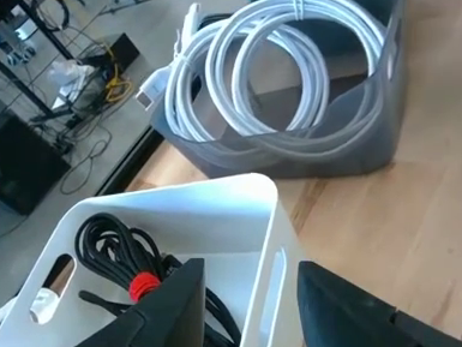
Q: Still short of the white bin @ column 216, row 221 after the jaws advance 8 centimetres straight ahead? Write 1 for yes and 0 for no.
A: 1
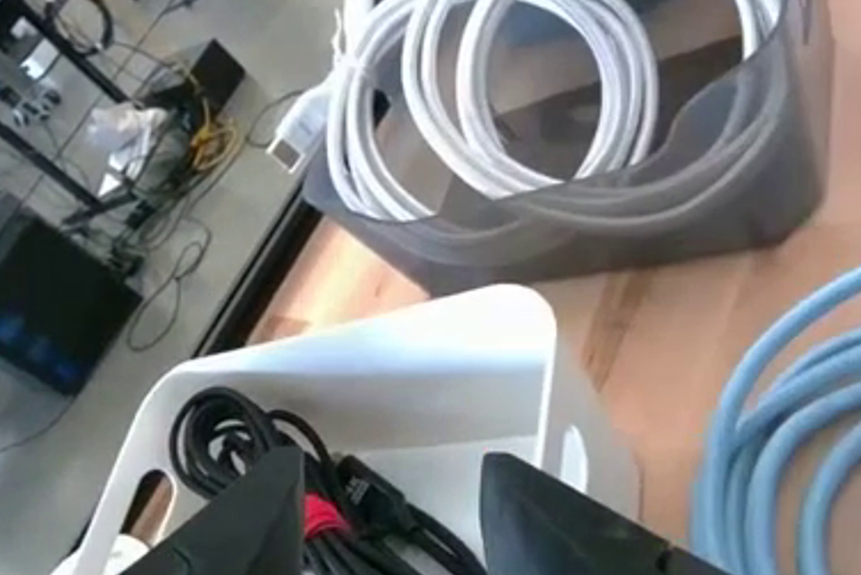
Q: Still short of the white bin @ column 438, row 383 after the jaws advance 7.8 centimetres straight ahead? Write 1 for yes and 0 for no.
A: 1
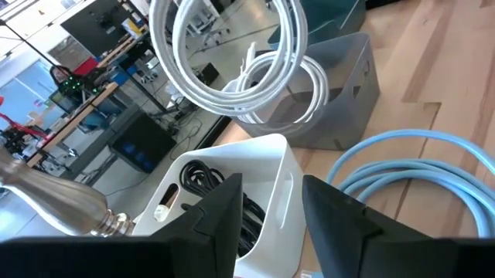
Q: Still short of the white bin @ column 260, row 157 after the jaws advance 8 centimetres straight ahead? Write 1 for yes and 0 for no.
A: 1
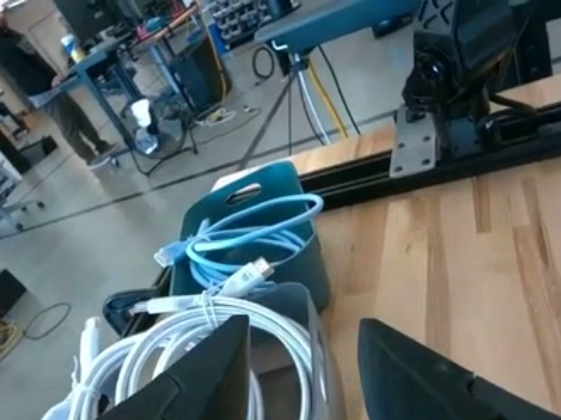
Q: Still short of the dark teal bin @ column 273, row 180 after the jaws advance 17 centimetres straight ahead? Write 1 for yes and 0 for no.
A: 1
